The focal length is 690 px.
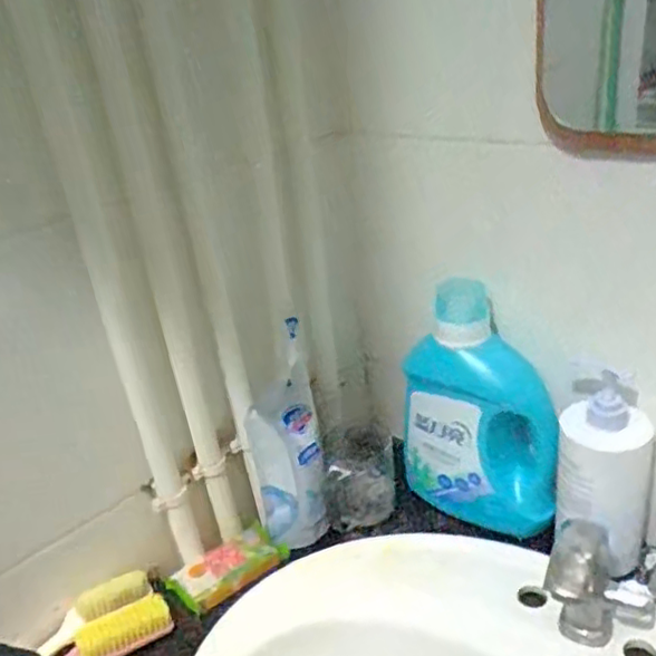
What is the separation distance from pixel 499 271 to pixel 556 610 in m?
0.40

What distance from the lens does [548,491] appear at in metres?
0.70

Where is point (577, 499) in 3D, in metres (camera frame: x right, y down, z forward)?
(0.236, 0.162, 0.649)

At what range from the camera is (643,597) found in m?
0.57

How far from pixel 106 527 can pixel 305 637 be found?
220mm

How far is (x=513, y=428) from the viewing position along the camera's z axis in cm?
68.2

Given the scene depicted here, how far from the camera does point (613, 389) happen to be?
2.013 ft

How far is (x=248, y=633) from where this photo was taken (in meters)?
0.66

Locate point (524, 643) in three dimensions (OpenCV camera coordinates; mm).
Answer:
(179, 286, 624)

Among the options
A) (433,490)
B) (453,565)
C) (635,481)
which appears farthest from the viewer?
(433,490)

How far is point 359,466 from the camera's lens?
0.74 m

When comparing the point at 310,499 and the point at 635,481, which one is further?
the point at 310,499

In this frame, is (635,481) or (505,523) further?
(505,523)

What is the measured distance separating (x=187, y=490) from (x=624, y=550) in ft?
1.41

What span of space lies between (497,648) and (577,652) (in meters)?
0.07

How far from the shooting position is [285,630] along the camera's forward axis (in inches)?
25.89

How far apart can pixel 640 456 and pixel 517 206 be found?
334 mm

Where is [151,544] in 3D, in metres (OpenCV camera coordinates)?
(-0.180, 0.221, 0.698)

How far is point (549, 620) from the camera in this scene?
631 mm

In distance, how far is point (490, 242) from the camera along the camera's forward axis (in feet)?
2.77

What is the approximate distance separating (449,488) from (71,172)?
0.52m

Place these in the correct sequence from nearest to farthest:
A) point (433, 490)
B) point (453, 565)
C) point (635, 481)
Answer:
point (635, 481) < point (453, 565) < point (433, 490)

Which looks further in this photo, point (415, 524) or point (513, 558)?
point (415, 524)
